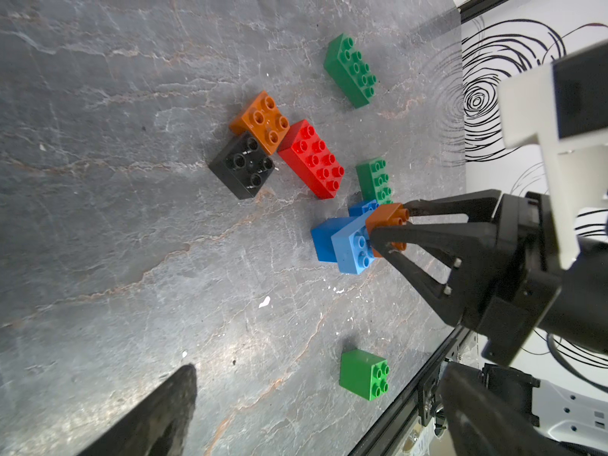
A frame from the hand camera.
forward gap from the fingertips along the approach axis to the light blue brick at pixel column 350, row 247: 11.1 cm
